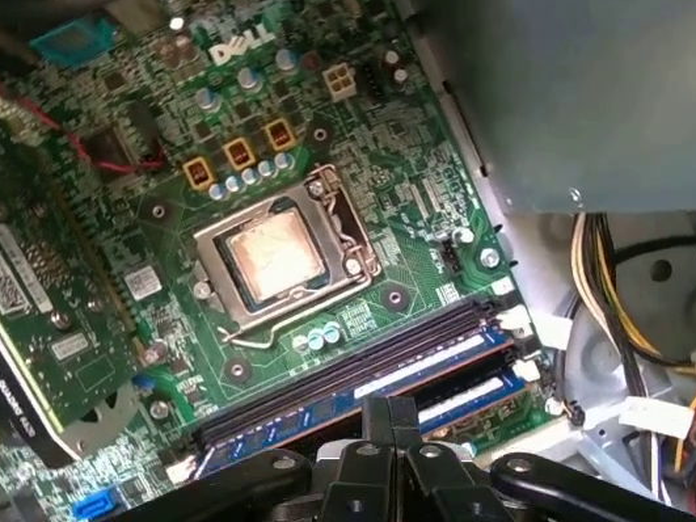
The camera sees the processor socket at column 274, row 251 at a depth of 214mm.
From the viewpoint of this photo, the surface at column 665, row 363 is 215mm away.
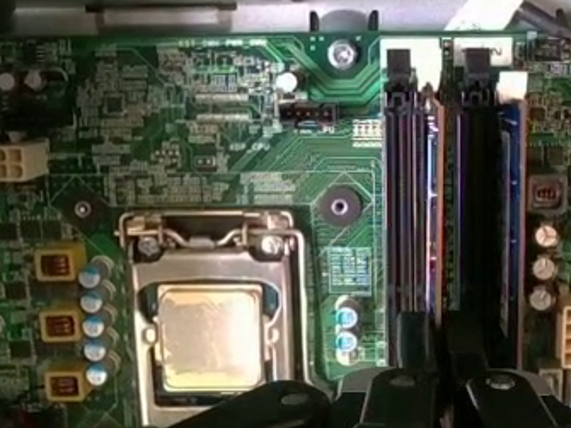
The camera sees the CPU socket at column 217, row 326 at a depth of 204mm.
From the viewpoint of this photo, the ram at column 479, row 232 is 172mm away.
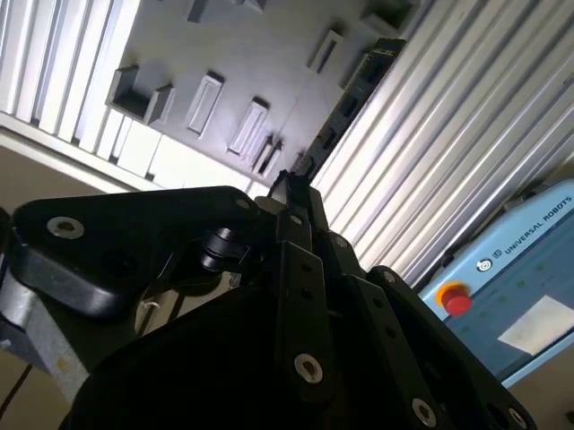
The camera sees the surface at column 285, row 177 at a depth of 159mm.
From the viewpoint of this photo, the blue teach pendant at column 520, row 269 is 390mm away.
